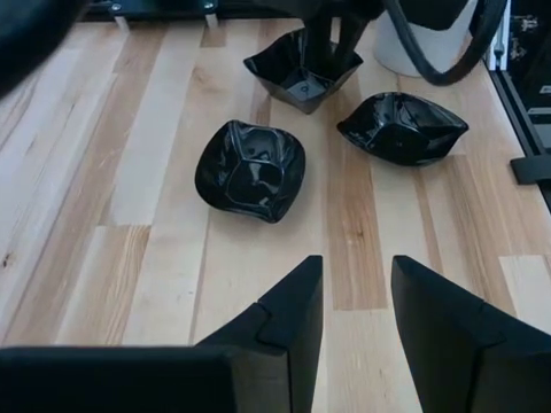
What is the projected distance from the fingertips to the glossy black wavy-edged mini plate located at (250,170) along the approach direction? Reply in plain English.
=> 0.192 m along the approach axis.
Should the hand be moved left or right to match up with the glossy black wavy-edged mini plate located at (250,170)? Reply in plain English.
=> That's left.
